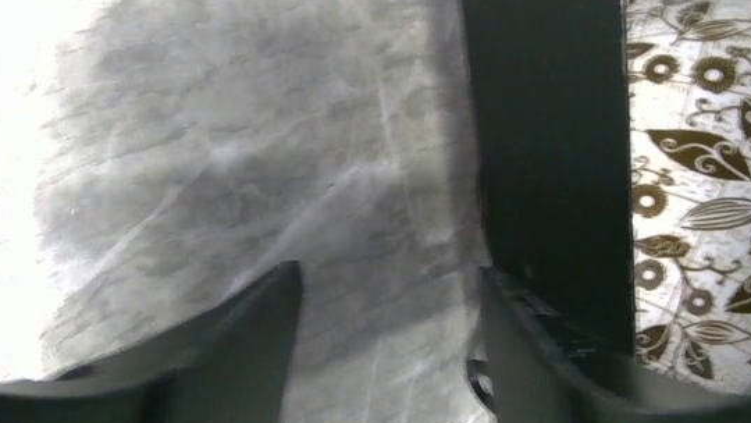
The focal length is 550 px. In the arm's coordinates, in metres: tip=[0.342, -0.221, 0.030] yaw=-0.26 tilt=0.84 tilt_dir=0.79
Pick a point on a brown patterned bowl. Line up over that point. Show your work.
Brown patterned bowl: at (741, 38)
Where the gripper would land: (365, 262)
Offset right in the picture ≈ 0.068 m
Offset up in the picture ≈ 0.063 m
Picture right, in the arm's axes = (cos(yaw), sin(yaw)) = (cos(-0.26), sin(-0.26)) = (0.966, -0.257)
Picture up, in the arm's axes = (-sin(yaw), cos(yaw)) = (0.257, 0.966)
Move = offset right × picture right + offset up × picture up = 0.068 × (0.966, -0.257) + 0.063 × (0.257, 0.966) = (0.082, 0.043) m
New position = tip + move = (0.342, -0.221) + (0.082, 0.043) = (0.424, -0.178) m
Length of the move = √(0.082² + 0.043²) = 0.093 m
Lined up before the move (within 0.02 m)? 0.093 ≥ 0.02, so no
